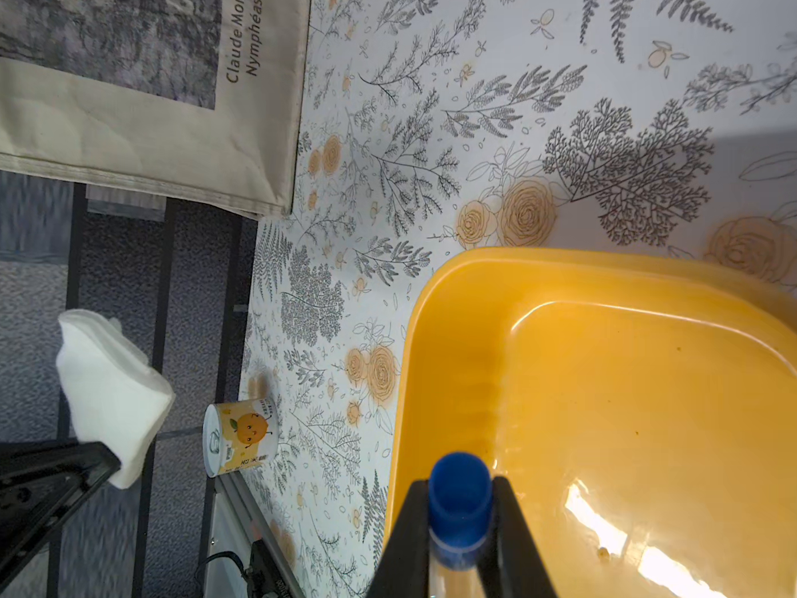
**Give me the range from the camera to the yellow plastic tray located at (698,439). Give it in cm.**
15.1 cm

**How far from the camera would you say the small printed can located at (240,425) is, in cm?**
42.9 cm

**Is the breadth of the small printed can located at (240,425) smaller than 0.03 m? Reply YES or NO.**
NO

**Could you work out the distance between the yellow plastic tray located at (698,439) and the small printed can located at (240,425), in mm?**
445 mm

